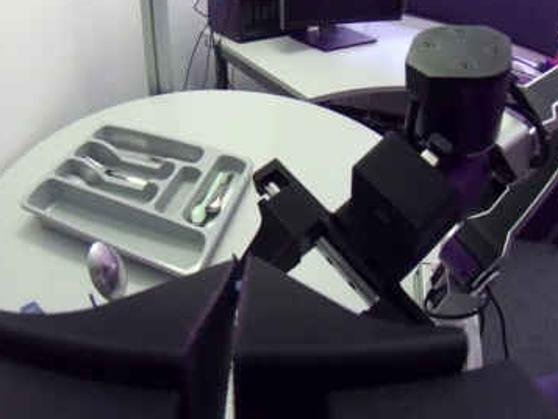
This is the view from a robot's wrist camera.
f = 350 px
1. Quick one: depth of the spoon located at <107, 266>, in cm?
29.3 centimetres.
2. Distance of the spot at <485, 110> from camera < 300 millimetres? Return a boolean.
True
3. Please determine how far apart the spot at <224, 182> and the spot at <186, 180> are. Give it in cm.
Around 7.2 centimetres.
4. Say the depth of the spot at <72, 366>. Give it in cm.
The camera is 3.9 centimetres from the spot at <72, 366>.
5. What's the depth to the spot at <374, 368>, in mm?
Roughly 38 millimetres from the viewpoint.
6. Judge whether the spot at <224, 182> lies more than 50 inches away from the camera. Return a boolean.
False
